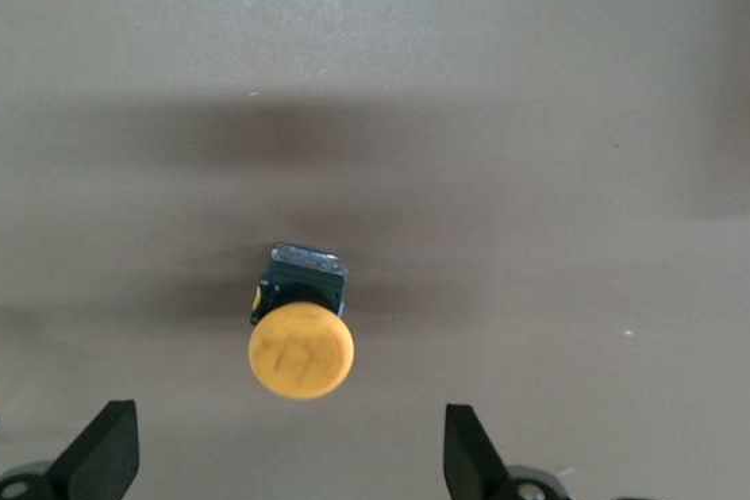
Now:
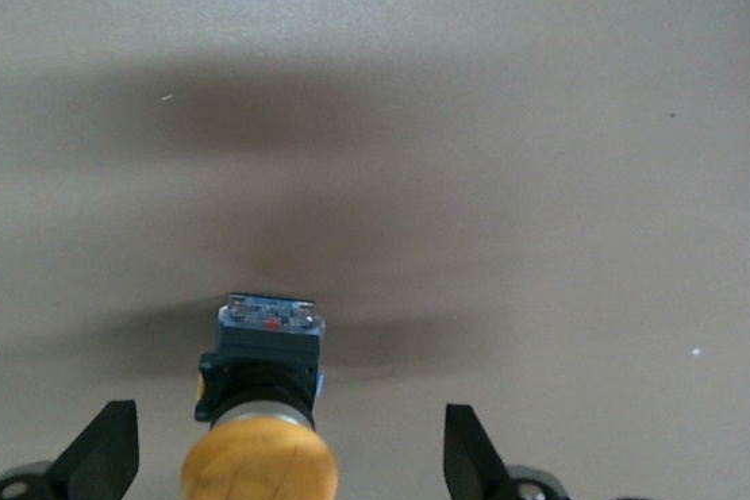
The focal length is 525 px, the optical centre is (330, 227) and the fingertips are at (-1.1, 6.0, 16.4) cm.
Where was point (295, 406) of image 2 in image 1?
[327, 308]
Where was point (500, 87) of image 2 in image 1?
[487, 116]
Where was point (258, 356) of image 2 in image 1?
[300, 281]
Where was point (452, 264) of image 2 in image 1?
[443, 244]
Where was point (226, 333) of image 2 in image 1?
[277, 264]
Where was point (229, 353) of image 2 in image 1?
[279, 277]
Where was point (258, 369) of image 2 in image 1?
[300, 288]
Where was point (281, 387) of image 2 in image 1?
[316, 299]
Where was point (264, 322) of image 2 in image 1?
[304, 262]
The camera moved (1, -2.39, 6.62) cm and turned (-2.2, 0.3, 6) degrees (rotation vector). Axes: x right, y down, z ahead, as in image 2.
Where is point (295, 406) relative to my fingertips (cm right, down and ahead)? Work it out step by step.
Same point in image 1: (327, 308)
Lens distortion: small
Without the rotation = (327, 308) rotated by (2.2, -0.3, -6) degrees = (332, 288)
Shift in y = 288 − 406 = -118 px
Pixels from centre = 288 − 227 = 61 px
Depth = (focal length × move down − pixels from centre × move ahead) / shift = (525 × (-2.39) − 61 × 6.62) / (-118) = (-1254.75 − 403.82) / (-118) = -1658.57 / (-118) = 14.1 cm
Right of the camera = (x − centre x) × depth / focal length = (295 − 330) × 14.1 / 525 = -0.9 cm
Down from the camera = (y − centre y) × depth / focal length = (406 − 227) × 14.1 / 525 = 4.8 cm
From the fingertips = (right, down, depth) − fingertips = (-0.9, 4.8, 14.1) − (-1.1, 6.0, 16.4) = (0.2, -1.2, -2.3) cm
Would the fingertips close on that exact spot? maybe
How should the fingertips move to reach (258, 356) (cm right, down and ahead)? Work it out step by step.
Same point in image 1: (300, 281)
Lens distortion: small
Without the rotation = (300, 281) rotated by (2.2, -0.3, -6) degrees = (302, 264)
Shift in y = 264 − 356 = -92 px
Pixels from centre = 264 − 227 = 37 px
Depth = (focal length × move down − pixels from centre × move ahead) / shift = (525 × (-2.39) − 37 × 6.62) / (-92) = (-1254.75 − 244.94) / (-92) = -1499.69 / (-92) = 16.3 cm
Right of the camera = (x − centre x) × depth / focal length = (258 − 330) × 16.3 / 525 = -2.2 cm
Down from the camera = (y − centre y) × depth / focal length = (356 − 227) × 16.3 / 525 = 4.0 cm
From the fingertips = (right, down, depth) − fingertips = (-2.2, 4.0, 16.3) − (-1.1, 6.0, 16.4) = (-1.1, -2.0, -0.1) cm
Would the fingertips close on that exact spot? no
